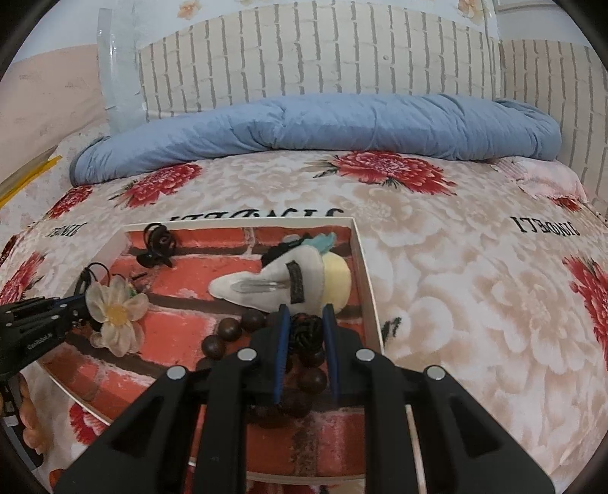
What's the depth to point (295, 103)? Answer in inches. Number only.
23.5
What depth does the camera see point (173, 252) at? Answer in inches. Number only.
10.2
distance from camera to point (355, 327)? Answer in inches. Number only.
7.1
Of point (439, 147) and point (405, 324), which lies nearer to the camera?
point (405, 324)
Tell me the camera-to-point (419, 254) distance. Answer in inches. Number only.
9.4
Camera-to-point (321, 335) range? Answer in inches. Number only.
4.4
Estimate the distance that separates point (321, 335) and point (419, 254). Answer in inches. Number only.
7.0
